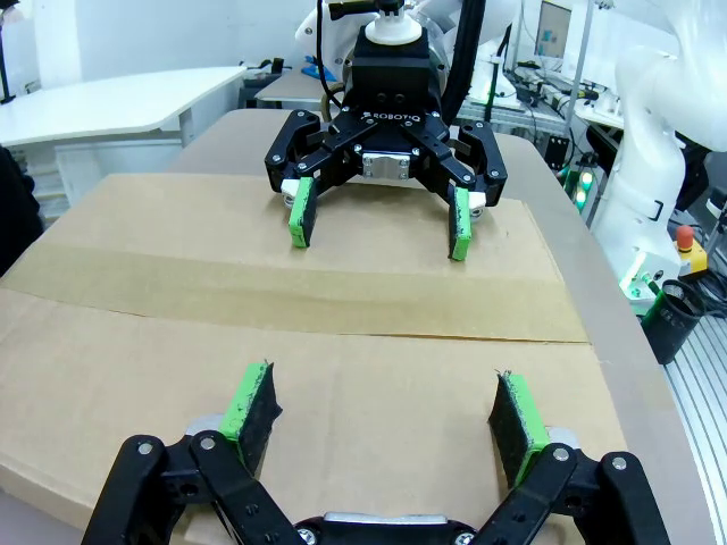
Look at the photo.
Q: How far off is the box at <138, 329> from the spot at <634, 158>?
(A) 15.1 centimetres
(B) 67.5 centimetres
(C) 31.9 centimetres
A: (B) 67.5 centimetres
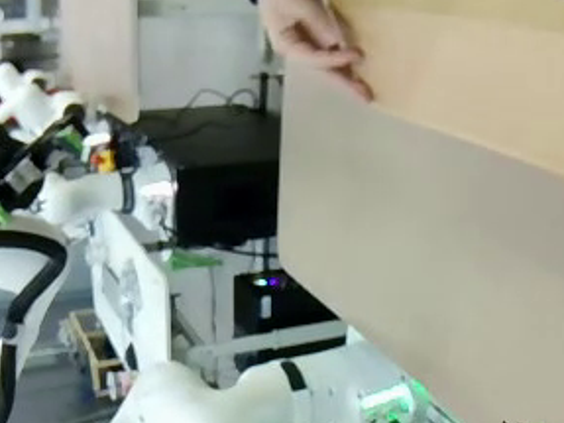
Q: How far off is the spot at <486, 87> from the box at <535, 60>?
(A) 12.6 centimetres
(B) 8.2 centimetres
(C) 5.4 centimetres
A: (C) 5.4 centimetres
